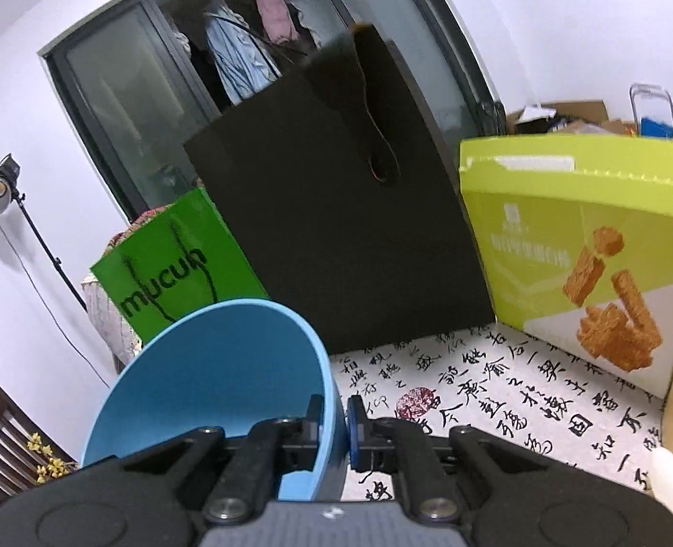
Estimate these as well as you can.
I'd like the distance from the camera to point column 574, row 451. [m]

about 0.20m

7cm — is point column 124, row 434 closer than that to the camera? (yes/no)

no

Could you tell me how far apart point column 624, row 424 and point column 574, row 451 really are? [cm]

about 5cm

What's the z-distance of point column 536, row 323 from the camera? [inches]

about 12in

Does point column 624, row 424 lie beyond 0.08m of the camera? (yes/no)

yes

